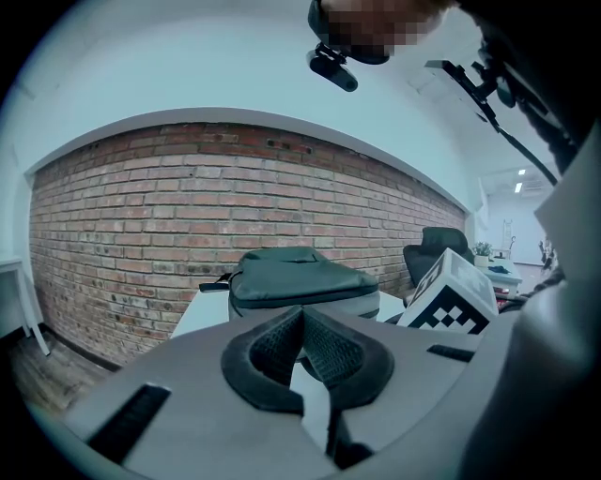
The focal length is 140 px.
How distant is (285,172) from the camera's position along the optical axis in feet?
2.080

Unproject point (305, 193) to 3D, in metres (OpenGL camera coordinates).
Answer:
(0.016, 0.216, -0.672)

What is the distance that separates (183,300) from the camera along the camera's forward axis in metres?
0.496

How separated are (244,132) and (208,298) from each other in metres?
0.712

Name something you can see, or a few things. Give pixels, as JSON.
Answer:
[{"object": "red brick wall", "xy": [141, 217]}]

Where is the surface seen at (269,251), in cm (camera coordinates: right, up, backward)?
(-12.4, -5.1, -51.8)

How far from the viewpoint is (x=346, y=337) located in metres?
0.066

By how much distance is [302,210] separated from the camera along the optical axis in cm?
66.9

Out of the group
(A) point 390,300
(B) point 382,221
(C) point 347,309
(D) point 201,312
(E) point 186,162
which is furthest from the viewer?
(B) point 382,221

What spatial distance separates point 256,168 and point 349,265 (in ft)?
2.278

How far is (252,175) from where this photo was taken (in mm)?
585

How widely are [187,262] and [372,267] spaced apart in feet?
3.249

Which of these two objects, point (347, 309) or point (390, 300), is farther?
point (390, 300)

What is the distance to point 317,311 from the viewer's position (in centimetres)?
9.6

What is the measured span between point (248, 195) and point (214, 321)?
19.36 inches

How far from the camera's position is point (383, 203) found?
2.819ft

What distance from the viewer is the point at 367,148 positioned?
0.677 m

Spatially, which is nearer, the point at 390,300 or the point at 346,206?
the point at 390,300
